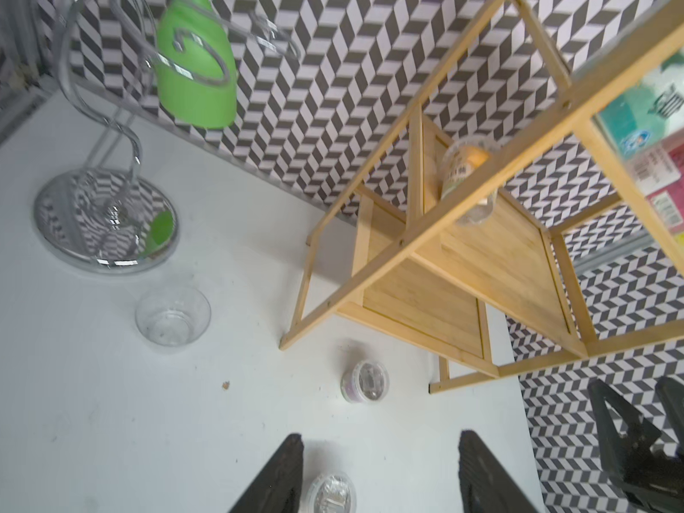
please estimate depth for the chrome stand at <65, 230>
It's 39.8 cm away.
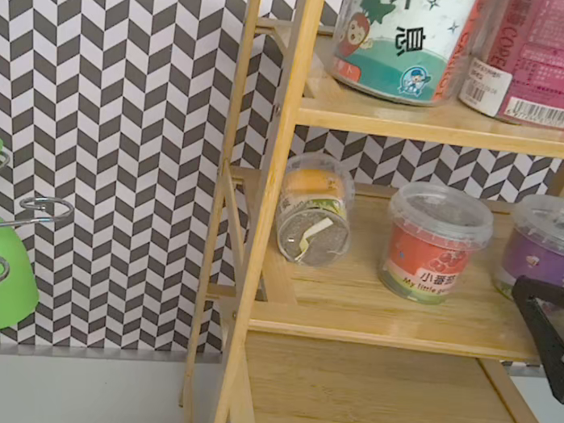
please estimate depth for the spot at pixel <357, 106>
It's 33.1 cm away.
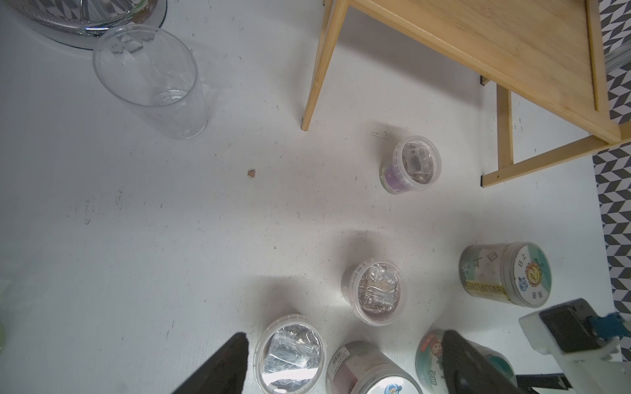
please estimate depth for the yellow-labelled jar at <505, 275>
It's 30.1 cm away.
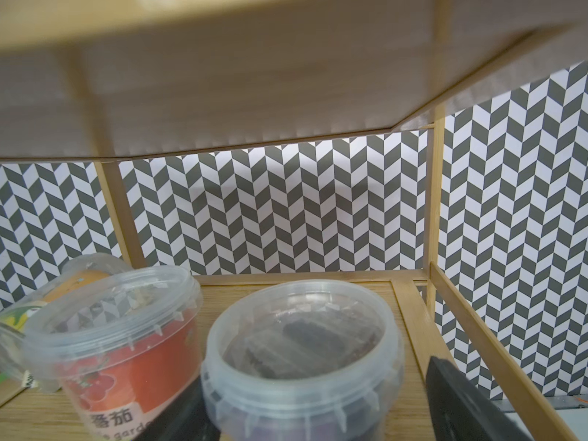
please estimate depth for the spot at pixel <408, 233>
It's 38.8 cm away.
